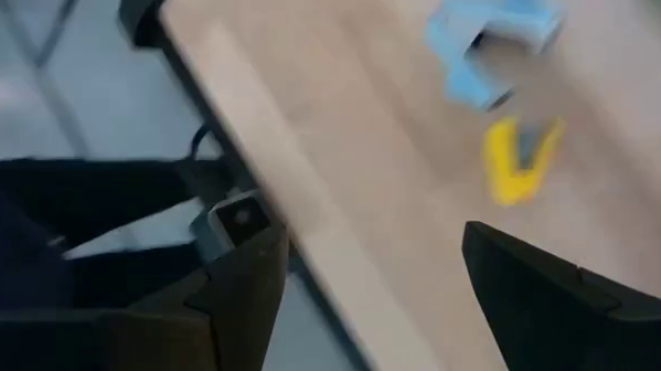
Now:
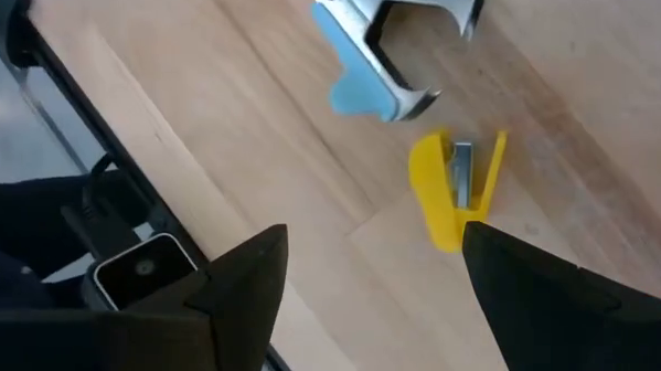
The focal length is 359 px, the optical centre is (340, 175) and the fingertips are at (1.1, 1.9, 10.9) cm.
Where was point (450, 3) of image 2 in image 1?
[535, 28]
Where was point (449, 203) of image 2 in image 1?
[508, 173]
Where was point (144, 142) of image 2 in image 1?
[247, 119]
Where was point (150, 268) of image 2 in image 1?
[246, 218]
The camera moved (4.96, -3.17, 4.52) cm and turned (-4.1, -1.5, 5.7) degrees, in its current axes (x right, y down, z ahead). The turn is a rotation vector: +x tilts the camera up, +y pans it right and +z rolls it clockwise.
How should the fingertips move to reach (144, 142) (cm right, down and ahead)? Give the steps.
Same point in image 1: (247, 119)
Lens distortion: small
Corrected for the turn = (247, 119) rotated by (4.1, 1.5, -5.7) degrees = (249, 102)
Disparity in x = 249 − 144 = 105 px
Pixels from centre = 249 − 340 = -91 px
Depth = (focal length × move right − pixels from centre × move ahead) ÷ disparity = (359 × 4.96 − (-91) × 4.52) ÷ 105 = (1780.64 − (-411.32)) ÷ 105 = 2191.96 ÷ 105 = 20.9 cm
Right of the camera = (x − centre x) × depth ÷ focal length = (144 − 340) × 20.9 ÷ 359 = -11.4 cm
Down from the camera = (y − centre y) × depth ÷ focal length = (142 − 175) × 20.9 ÷ 359 = -1.9 cm
Offset = (right, down, depth) − fingertips = (-11.4, -1.9, 20.9) − (1.1, 1.9, 10.9) = (-12.5, -3.8, 10.0) cm
Would the fingertips close on that exact spot? no
